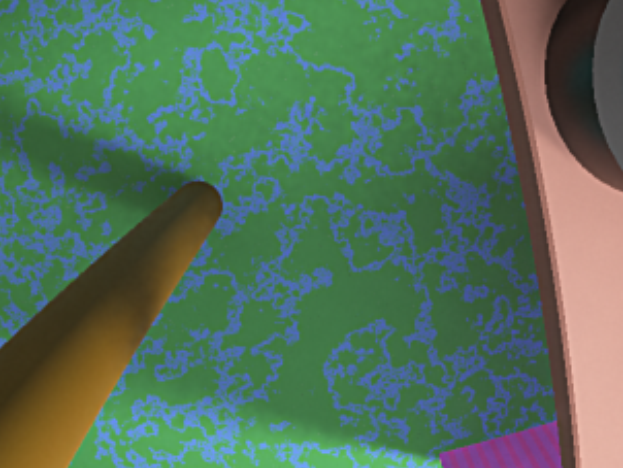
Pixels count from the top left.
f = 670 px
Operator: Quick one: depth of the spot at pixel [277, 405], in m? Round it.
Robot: 1.3
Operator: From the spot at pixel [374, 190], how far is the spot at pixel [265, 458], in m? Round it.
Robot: 0.6
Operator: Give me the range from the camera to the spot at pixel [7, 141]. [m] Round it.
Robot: 1.2
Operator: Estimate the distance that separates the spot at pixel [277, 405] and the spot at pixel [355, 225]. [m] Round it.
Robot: 0.4
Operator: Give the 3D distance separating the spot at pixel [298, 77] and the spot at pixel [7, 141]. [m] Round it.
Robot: 0.6
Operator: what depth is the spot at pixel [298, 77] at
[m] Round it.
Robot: 1.1
